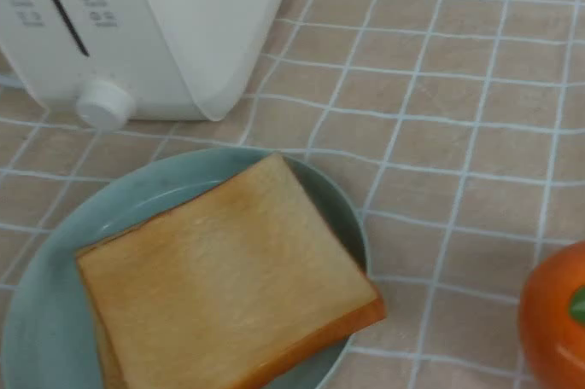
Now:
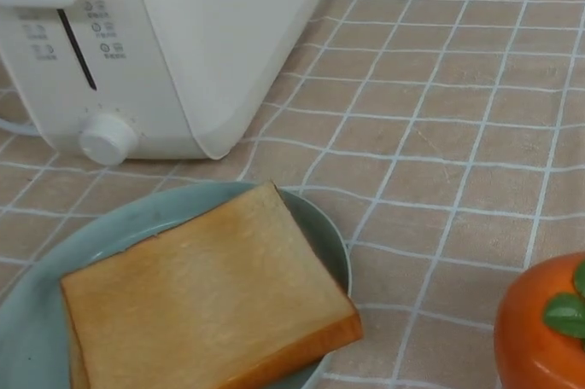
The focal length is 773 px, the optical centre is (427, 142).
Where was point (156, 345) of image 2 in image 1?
[183, 331]
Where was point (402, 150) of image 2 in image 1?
[407, 108]
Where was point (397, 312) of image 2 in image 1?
[415, 285]
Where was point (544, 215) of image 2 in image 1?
[555, 181]
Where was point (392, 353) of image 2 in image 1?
[412, 327]
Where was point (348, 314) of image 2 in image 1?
[371, 298]
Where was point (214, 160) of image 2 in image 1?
[215, 122]
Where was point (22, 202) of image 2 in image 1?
[21, 163]
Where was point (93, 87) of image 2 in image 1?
[85, 54]
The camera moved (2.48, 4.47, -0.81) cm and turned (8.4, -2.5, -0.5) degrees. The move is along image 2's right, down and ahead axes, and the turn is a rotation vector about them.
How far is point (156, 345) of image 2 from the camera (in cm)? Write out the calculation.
In image 1: (183, 331)
Lens distortion: small
With the camera's turn undone = (183, 331) rotated by (-8.4, 2.5, 0.5) degrees = (207, 451)
Parallax in y = 451 - 345 = 106 px
Pixels from centre = 451 - 142 = 309 px
Depth = (focal length × move down - pixels from centre × move ahead) / parallax = (773 × 4.47 - 309 × (-0.81)) / 106 = (3455.31 - (-250.29)) / 106 = 3705.6 / 106 = 35.0 cm
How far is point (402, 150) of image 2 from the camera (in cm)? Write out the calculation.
In image 1: (407, 108)
Lens distortion: small
With the camera's turn undone = (407, 108) rotated by (-8.4, 2.5, 0.5) degrees = (441, 222)
Parallax in y = 222 - 150 = 72 px
Pixels from centre = 222 - 142 = 80 px
Depth = (focal length × move down - pixels from centre × move ahead) / parallax = (773 × 4.47 - 80 × (-0.81)) / 72 = (3455.31 - (-64.8)) / 72 = 3520.11 / 72 = 48.9 cm
